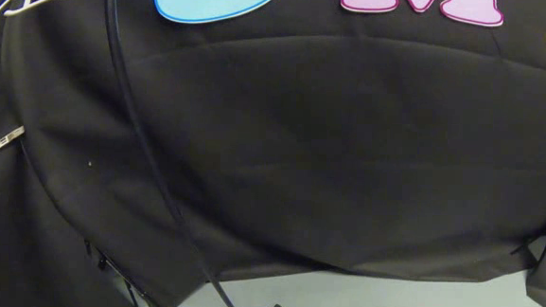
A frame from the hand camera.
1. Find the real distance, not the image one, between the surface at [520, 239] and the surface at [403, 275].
About 467 millimeters.
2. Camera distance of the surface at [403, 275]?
About 854 millimeters.
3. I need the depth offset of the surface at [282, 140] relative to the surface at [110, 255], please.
About -181 millimeters.
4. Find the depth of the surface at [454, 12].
About 489 millimeters.
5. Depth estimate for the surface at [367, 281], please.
About 913 millimeters.
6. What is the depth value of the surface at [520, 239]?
About 752 millimeters.
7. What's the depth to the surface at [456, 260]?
About 830 millimeters.
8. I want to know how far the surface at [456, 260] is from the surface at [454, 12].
About 878 millimeters.
